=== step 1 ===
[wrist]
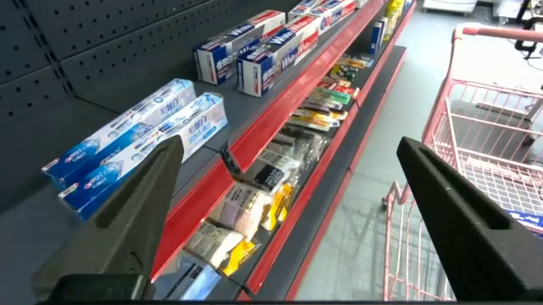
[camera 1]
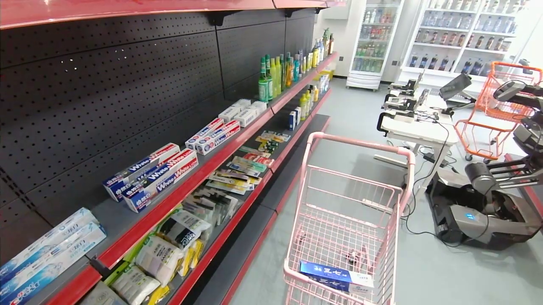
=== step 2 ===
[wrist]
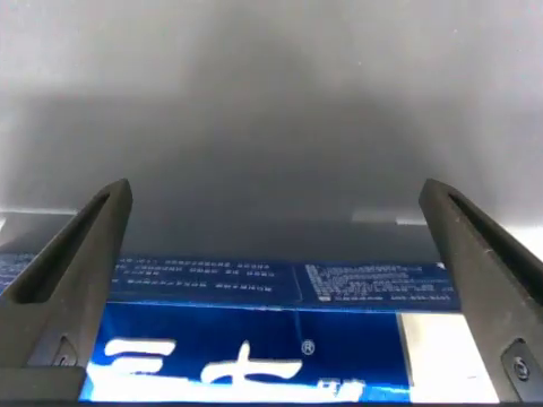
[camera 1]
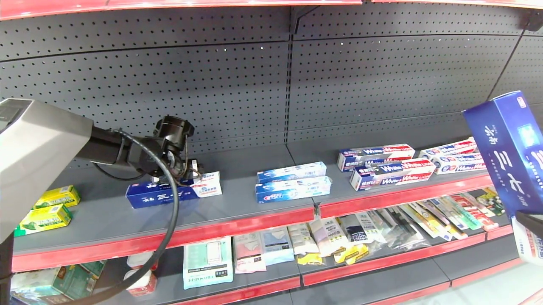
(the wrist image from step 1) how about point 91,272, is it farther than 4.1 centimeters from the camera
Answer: yes
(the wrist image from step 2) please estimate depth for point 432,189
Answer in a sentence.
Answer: The range from the camera to point 432,189 is 11.8 centimeters.
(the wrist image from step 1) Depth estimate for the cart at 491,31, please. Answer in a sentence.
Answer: In camera coordinates, the cart at 491,31 has a depth of 79.6 centimeters.
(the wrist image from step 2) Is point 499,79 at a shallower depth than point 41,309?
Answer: no
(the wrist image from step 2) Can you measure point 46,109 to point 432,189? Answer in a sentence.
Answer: Measured point to point, point 46,109 and point 432,189 are 15.9 centimeters apart.
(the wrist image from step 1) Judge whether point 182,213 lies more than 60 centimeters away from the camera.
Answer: no
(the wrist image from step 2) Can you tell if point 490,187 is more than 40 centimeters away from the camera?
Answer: no
